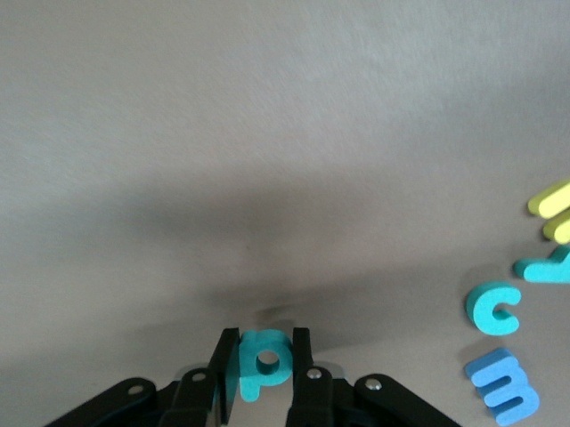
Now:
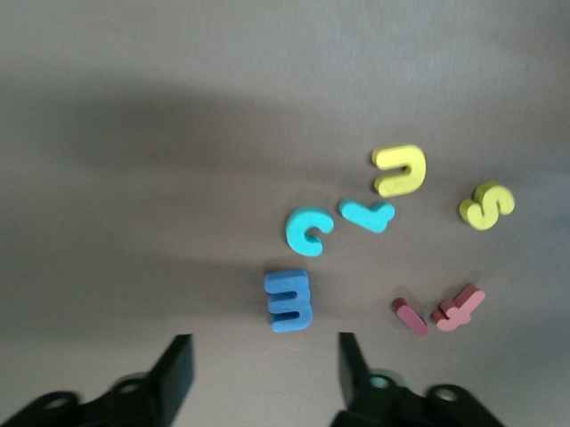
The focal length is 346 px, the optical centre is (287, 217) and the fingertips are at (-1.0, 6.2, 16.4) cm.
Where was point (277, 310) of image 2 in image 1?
[496, 402]
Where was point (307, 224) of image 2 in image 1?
[492, 303]
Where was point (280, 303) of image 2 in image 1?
[496, 394]
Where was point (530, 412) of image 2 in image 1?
out of view
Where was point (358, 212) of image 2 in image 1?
[542, 269]
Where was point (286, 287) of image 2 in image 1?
[495, 374]
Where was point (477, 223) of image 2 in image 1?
out of view
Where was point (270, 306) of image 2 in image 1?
[485, 400]
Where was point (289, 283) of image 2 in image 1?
[497, 368]
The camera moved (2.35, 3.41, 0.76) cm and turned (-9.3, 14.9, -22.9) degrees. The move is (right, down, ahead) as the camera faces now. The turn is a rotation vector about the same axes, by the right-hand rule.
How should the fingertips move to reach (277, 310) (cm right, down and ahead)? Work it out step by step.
In image 1: (496, 402)
Lens distortion: small
Corrected for the turn = (496, 402) rotated by (9.3, -14.9, 22.9) degrees = (317, 363)
Parallax in y = 363 - 310 = 53 px
Pixels from centre = 363 - 217 = 146 px
Depth = (focal length * move down - pixels from centre * move ahead) / parallax = (346 * 3.41 - 146 * 0.76) / 53 = (1179.86 - 110.96) / 53 = 1068.9 / 53 = 20.2 cm
Right of the camera = (x - centre x) * depth / focal length = (277 - 287) * 20.2 / 346 = -0.6 cm
Down from the camera = (y - centre y) * depth / focal length = (310 - 217) * 20.2 / 346 = 5.4 cm
Offset = (right, down, depth) - fingertips = (-0.6, 5.4, 20.2) - (-1.0, 6.2, 16.4) = (0.4, -0.8, 3.8) cm
Between the fingers? no
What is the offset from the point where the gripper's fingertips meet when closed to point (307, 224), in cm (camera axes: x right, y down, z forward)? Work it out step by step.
In image 1: (492, 303)
Lens distortion: small
Corrected for the turn = (492, 303) rotated by (9.3, -14.9, 22.9) degrees = (350, 288)
Parallax in y = 288 - 224 = 64 px
Pixels from centre = 288 - 217 = 71 px
Depth = (focal length * move down - pixels from centre * move ahead) / parallax = (346 * 3.41 - 71 * 0.76) / 64 = (1179.86 - 53.96) / 64 = 1125.9 / 64 = 17.6 cm
Right of the camera = (x - centre x) * depth / focal length = (307 - 287) * 17.6 / 346 = 1.0 cm
Down from the camera = (y - centre y) * depth / focal length = (224 - 217) * 17.6 / 346 = 0.4 cm
Offset = (right, down, depth) - fingertips = (1.0, 0.4, 17.6) - (-1.0, 6.2, 16.4) = (2.0, -5.8, 1.2) cm
Between the fingers? no
